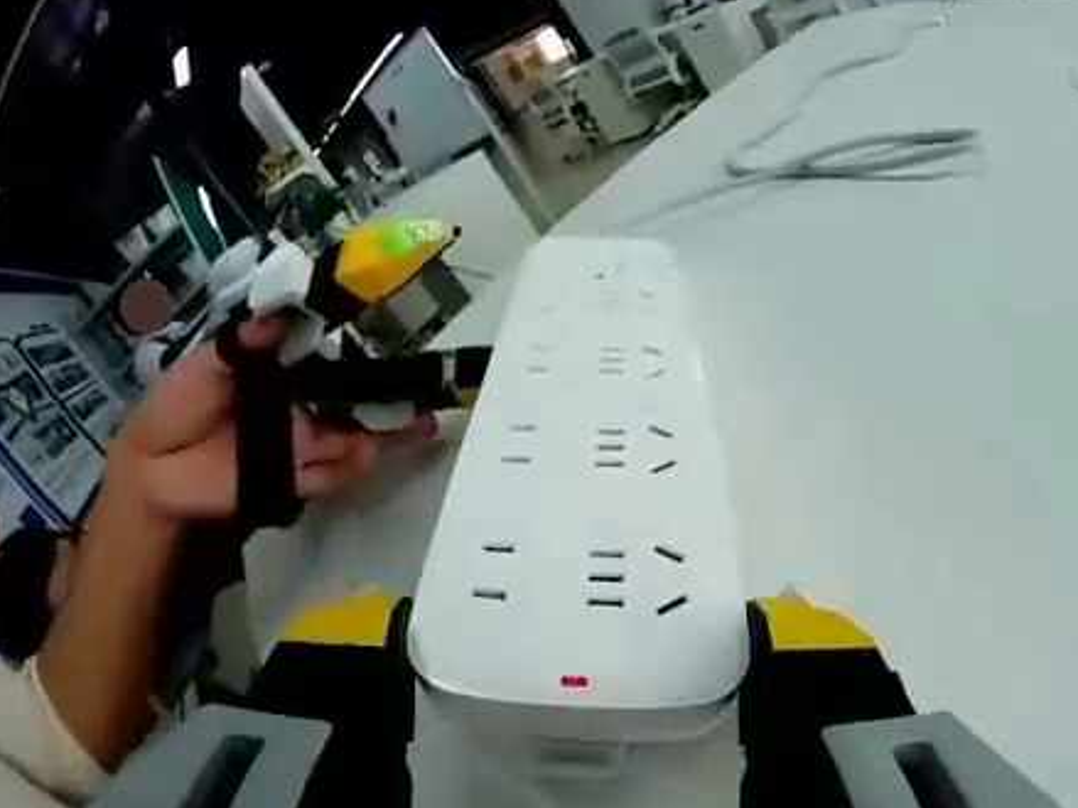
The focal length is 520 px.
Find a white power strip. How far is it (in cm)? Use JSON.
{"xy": [593, 460], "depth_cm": 13.3}
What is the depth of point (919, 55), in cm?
37.8
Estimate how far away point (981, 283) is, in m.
0.15
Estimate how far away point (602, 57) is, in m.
3.59
